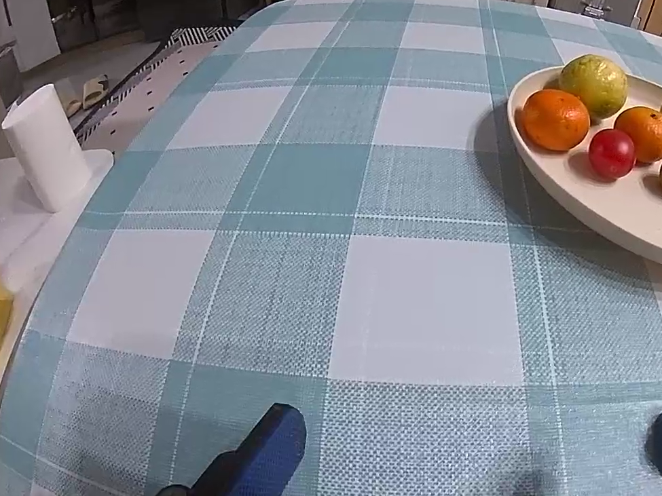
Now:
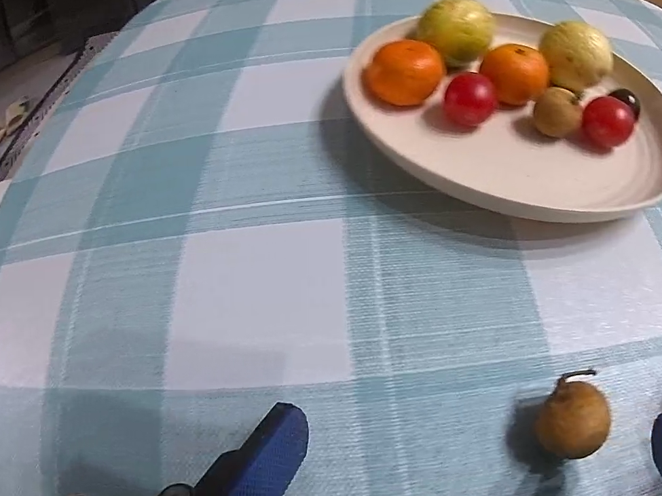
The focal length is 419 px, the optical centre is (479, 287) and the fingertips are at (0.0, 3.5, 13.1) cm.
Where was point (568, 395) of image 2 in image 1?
out of view
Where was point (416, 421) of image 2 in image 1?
[576, 426]
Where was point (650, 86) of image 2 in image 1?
out of view
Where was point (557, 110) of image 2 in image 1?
out of view
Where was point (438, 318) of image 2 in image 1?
[592, 341]
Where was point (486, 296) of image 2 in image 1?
[629, 326]
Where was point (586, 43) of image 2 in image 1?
out of view
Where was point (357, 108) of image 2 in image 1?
[525, 148]
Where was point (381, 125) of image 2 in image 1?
[535, 165]
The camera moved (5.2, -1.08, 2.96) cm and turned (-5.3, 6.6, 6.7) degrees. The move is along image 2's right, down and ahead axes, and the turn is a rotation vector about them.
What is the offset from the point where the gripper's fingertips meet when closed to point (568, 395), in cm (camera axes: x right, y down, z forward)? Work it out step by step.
In image 1: out of view, so can't triangulate
Depth: about 14.4 cm
Right of the camera: about 3.2 cm
Down from the camera: about 3.9 cm
From the fingertips = (right, down, depth) - fingertips = (3.2, 3.9, 14.4) - (0.0, 3.5, 13.1) = (3.2, 0.4, 1.3) cm
Between the fingers? maybe
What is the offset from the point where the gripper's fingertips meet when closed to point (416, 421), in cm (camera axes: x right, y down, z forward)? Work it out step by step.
In image 1: (576, 426)
Lens distortion: too large to triangulate
Depth: about 15.3 cm
Right of the camera: about -2.4 cm
Down from the camera: about 5.1 cm
From the fingertips = (right, down, depth) - fingertips = (-2.4, 5.1, 15.3) - (0.0, 3.5, 13.1) = (-2.4, 1.6, 2.2) cm
Between the fingers? no
